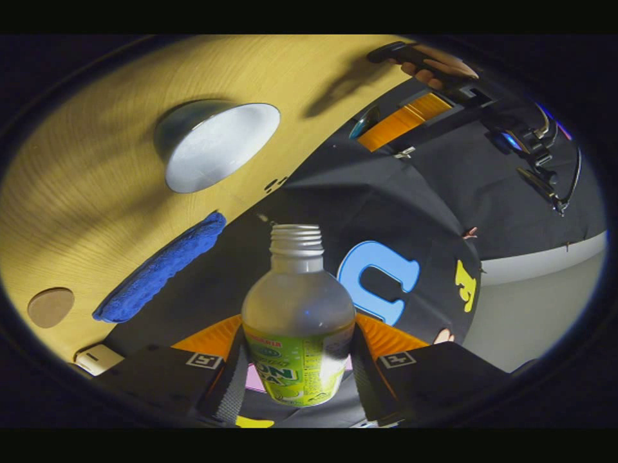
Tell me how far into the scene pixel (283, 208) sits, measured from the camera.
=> ~62.4cm
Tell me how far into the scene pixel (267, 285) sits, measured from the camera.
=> ~10.4cm
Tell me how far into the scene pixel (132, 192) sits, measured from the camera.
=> ~14.3cm
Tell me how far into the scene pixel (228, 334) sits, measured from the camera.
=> ~10.1cm
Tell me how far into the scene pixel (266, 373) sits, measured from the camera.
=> ~10.0cm
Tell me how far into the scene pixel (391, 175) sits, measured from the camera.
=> ~60.9cm
